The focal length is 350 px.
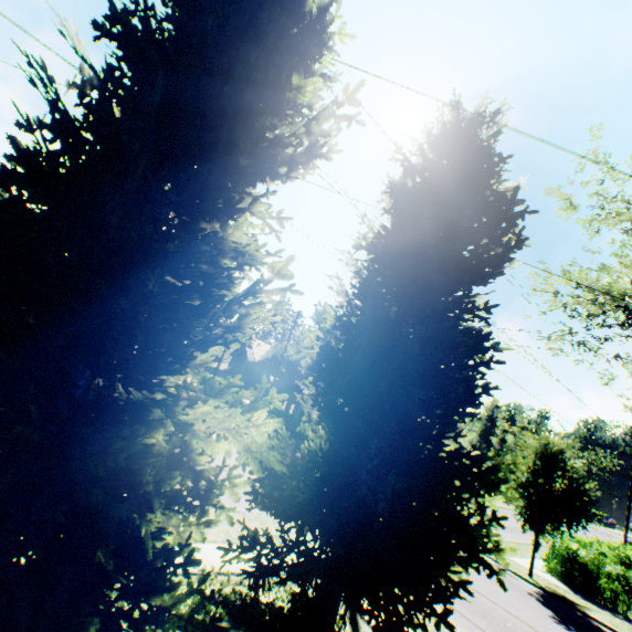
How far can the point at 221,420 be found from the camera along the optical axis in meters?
3.99

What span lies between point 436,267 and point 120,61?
593cm

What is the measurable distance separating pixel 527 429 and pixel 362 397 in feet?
280

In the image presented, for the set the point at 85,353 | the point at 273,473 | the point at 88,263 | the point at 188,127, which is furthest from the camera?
the point at 273,473

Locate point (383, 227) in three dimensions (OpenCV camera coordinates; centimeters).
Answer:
(150, -197, 778)

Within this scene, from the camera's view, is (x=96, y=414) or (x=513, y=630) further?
(x=513, y=630)

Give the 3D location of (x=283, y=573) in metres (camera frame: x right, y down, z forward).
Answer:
(-0.75, 5.89, 8.29)

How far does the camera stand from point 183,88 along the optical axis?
162 inches

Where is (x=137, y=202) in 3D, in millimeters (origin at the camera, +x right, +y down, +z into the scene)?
(-2039, -1297, 3956)

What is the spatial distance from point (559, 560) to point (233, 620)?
61.4 ft

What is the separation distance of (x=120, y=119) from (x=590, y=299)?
2634cm

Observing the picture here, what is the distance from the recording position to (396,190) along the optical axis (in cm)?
738

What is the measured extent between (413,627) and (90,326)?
5.81 meters

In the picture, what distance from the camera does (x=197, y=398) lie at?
14.7 feet

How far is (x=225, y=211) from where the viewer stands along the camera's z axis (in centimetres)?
446

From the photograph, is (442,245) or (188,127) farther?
(442,245)

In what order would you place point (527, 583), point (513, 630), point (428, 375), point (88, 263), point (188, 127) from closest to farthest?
point (88, 263) < point (188, 127) < point (428, 375) < point (513, 630) < point (527, 583)

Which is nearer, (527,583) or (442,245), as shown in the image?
(442,245)

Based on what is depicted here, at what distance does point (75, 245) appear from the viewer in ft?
10.6

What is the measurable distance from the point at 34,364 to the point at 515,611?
593 inches

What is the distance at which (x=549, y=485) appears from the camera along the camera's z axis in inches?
622

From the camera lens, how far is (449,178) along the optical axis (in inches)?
316

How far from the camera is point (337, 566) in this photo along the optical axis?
6.55m
